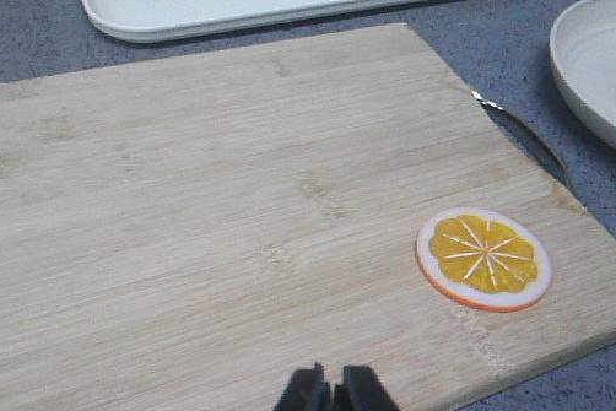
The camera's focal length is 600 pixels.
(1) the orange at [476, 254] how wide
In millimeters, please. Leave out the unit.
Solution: 57
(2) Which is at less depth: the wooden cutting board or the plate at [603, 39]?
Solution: wooden cutting board
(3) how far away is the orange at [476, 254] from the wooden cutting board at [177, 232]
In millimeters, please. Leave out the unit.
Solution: 129
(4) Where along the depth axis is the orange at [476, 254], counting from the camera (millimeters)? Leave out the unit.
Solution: 260
